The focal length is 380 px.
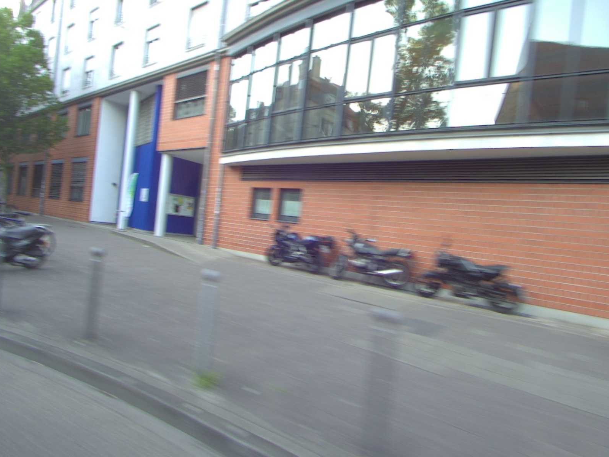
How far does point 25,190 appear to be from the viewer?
2824cm

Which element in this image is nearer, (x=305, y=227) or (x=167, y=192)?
(x=305, y=227)

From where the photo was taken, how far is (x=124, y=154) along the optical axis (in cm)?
2143

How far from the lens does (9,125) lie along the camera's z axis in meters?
18.8

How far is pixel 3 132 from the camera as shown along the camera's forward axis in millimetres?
18604

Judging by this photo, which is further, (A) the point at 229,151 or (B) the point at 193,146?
(B) the point at 193,146

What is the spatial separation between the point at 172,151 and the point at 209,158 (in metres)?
2.90

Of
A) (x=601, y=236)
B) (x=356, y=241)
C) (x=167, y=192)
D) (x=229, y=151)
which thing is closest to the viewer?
(x=601, y=236)

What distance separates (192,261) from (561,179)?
29.4 ft

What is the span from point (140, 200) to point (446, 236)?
1532cm

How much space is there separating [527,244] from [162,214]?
14239mm

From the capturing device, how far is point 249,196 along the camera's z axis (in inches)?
507

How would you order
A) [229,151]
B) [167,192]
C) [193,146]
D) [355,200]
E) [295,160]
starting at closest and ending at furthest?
[355,200] < [295,160] < [229,151] < [193,146] < [167,192]

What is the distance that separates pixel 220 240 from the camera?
1369 cm

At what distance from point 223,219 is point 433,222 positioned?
765 centimetres

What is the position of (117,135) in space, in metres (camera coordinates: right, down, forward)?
(-10.93, -5.20, 22.01)

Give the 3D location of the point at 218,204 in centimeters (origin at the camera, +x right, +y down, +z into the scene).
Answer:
(-316, -83, 1371)

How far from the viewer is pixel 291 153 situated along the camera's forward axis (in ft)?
34.7

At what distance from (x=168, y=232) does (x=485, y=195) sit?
1489cm

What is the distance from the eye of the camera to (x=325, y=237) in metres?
10.8

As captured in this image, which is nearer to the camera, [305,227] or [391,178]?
[391,178]

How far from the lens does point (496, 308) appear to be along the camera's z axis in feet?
23.7

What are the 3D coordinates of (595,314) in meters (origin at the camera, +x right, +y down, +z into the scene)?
(5.34, 1.52, 6.91)
